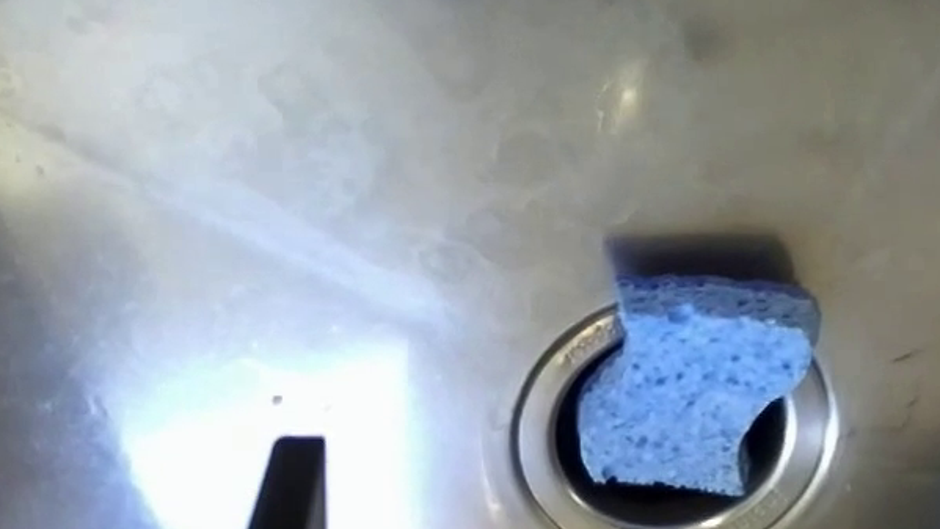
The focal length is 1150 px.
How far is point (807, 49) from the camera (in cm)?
36.4
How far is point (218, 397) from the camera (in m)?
0.428
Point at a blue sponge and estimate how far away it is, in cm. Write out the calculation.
Location: (711, 360)
Edges: (593, 371), (785, 393)
Size in the image = √((785 − 593)² + (393 − 371)²) = 193 px
Real size ≈ 6.8 cm
Distance from the camera = focal length × real size ÷ size in the image = 1150 × 6.8 ÷ 193 = 40.5 cm
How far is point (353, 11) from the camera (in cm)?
36.2
